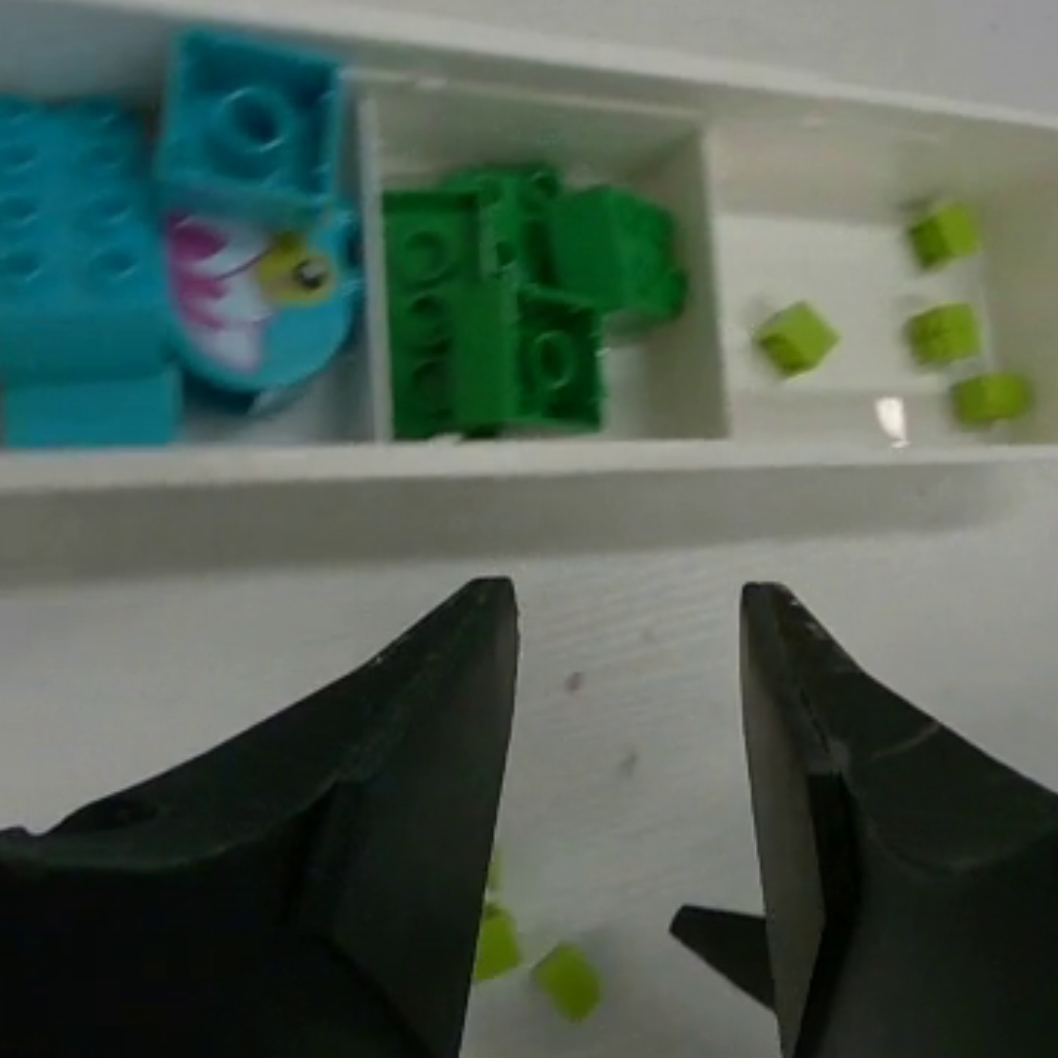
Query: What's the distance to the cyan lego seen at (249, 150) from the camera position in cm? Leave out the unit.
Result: 22.3
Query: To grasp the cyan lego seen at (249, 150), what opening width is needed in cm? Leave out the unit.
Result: 3.3
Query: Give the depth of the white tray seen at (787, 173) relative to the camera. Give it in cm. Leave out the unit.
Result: 32.7
